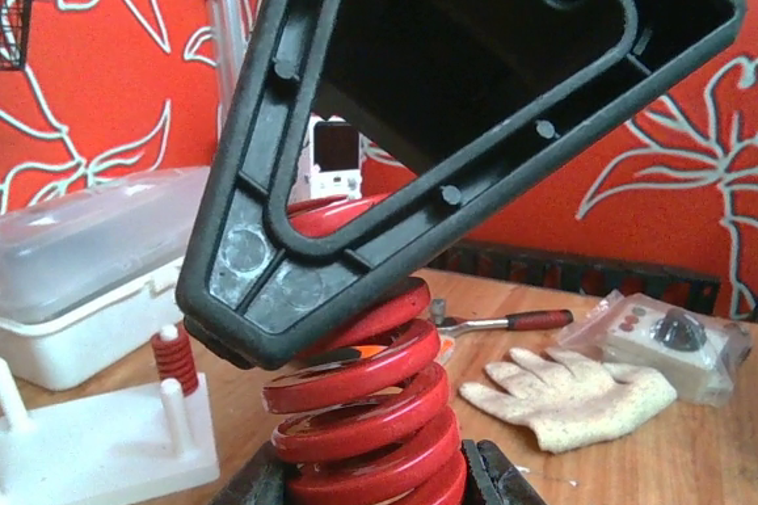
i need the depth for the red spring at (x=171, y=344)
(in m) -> roughly 0.400 metres
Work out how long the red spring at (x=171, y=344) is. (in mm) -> roughly 53 millimetres
